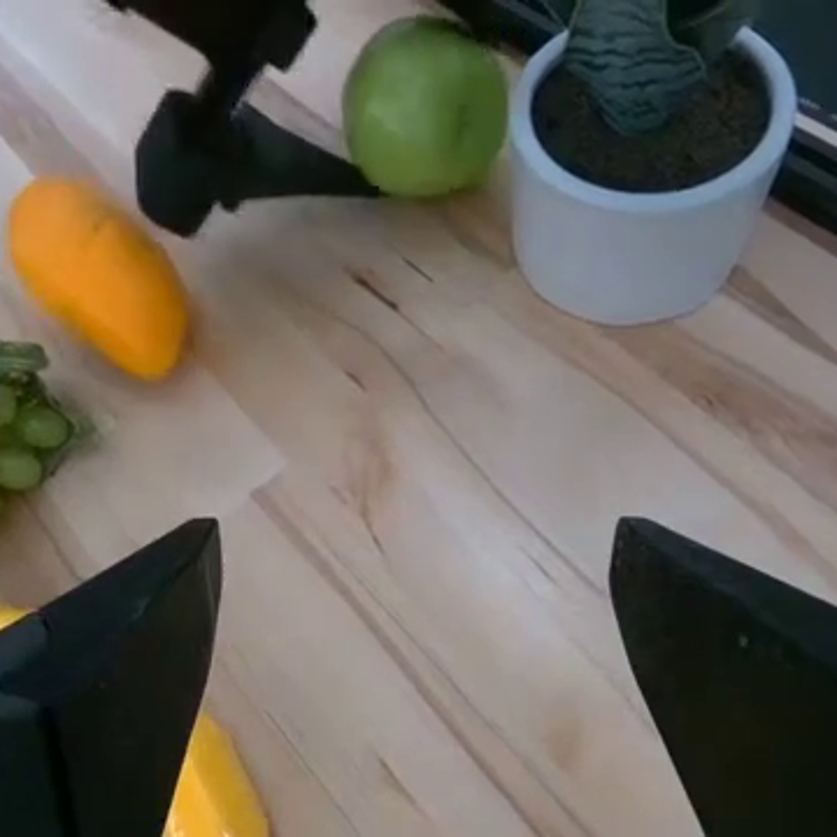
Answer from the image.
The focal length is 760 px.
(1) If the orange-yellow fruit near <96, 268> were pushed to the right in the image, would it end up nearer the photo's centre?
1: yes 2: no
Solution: 1
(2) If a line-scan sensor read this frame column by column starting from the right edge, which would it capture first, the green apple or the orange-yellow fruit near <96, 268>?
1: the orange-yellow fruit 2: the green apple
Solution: 2
